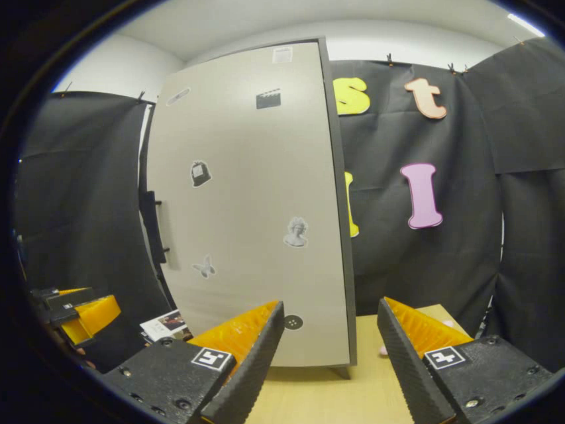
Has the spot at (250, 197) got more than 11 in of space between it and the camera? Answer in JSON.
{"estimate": true}
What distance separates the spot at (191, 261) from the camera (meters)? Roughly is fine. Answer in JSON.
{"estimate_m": 0.39}
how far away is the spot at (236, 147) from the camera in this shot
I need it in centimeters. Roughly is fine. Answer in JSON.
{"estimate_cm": 35}
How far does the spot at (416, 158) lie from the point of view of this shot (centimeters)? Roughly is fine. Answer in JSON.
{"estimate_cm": 75}
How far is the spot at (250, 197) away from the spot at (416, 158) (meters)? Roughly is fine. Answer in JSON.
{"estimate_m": 0.77}
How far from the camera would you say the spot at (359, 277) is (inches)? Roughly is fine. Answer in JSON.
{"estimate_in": 32}
